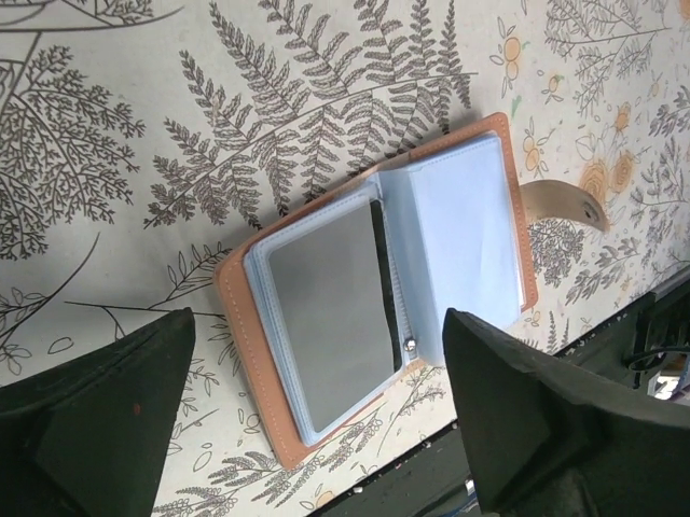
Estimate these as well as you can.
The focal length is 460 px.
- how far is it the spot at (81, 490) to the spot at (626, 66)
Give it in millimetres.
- 360 mm.
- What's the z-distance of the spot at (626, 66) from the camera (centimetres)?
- 30.4 cm.
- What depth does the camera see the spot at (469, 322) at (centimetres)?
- 13.1 cm.
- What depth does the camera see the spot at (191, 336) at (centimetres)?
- 14.3 cm.
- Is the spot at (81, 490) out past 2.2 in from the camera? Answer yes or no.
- Yes.
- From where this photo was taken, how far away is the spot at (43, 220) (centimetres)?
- 12.5 cm.
